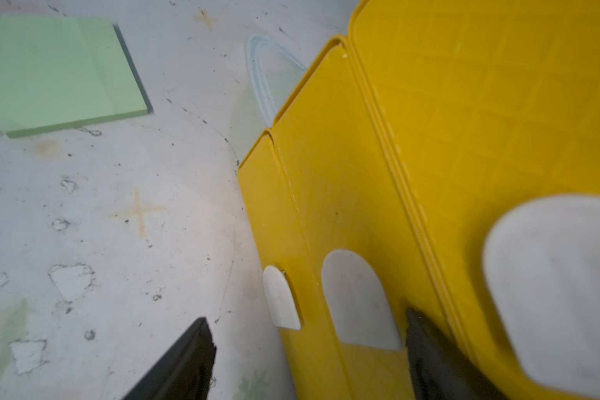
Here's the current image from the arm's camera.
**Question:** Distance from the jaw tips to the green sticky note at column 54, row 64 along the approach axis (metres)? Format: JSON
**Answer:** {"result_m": 0.133}

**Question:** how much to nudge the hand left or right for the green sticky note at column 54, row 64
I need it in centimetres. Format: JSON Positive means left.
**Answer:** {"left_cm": 17.7}

